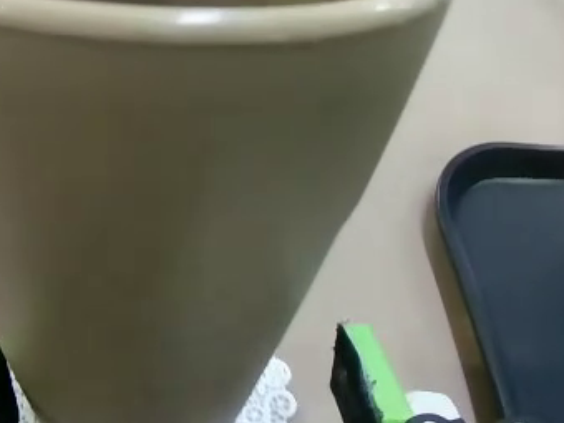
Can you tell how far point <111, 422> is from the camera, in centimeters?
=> 11.3
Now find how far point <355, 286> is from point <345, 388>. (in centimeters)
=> 10.0
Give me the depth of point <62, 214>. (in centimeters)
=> 5.9
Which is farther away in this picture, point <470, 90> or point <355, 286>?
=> point <470, 90>
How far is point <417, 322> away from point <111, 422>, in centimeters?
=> 14.3
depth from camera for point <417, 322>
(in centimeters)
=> 22.8
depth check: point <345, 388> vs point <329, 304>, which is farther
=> point <329, 304>
